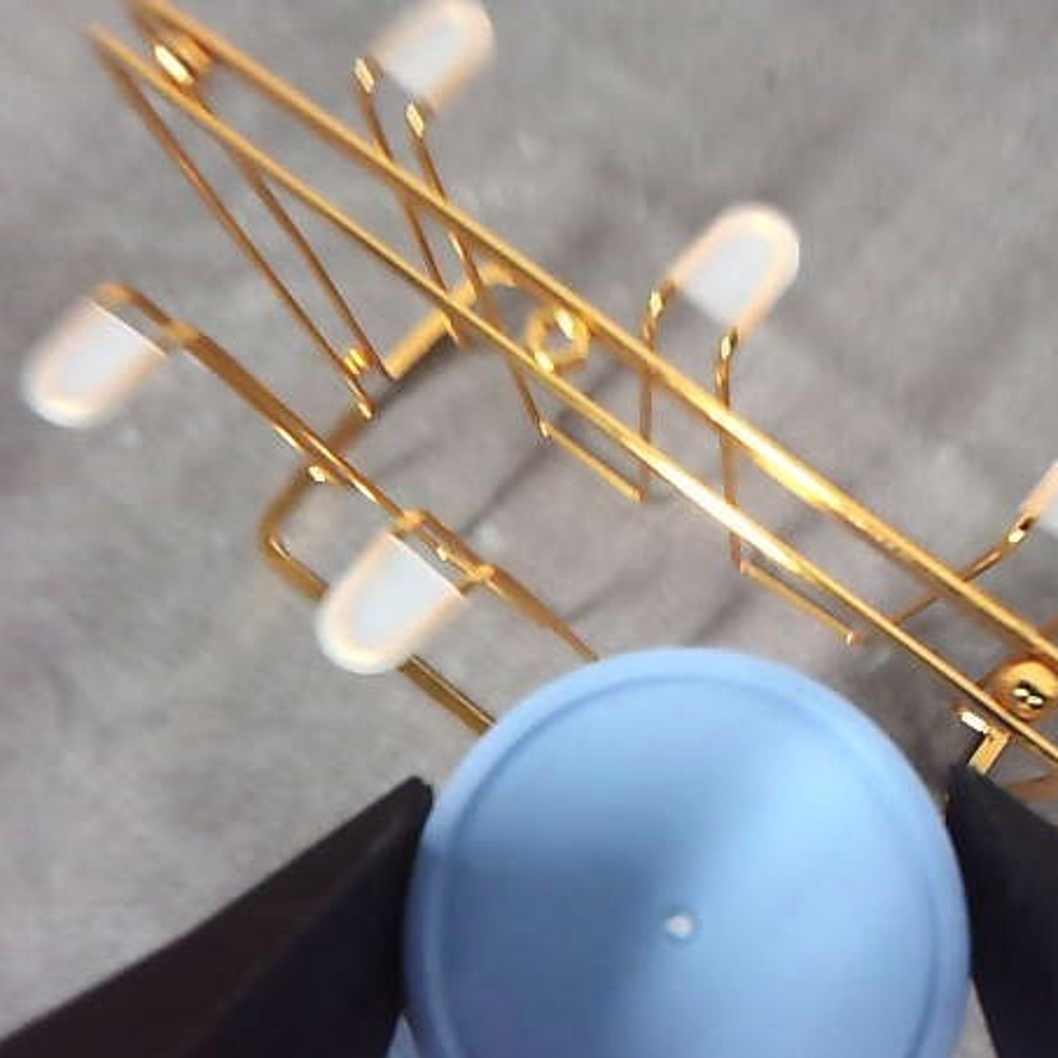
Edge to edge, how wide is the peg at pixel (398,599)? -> 2.3 cm
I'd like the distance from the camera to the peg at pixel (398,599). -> 18.8 cm
